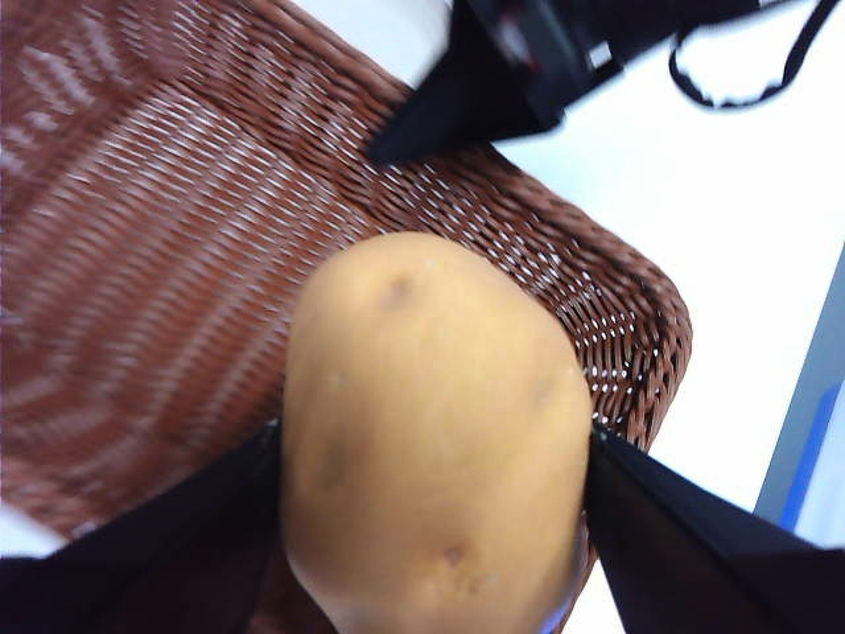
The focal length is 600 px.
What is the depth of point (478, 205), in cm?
27.5
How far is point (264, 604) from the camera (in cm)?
21.3
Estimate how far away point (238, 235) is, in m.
0.282
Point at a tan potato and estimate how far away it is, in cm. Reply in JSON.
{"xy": [436, 435], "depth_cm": 9.2}
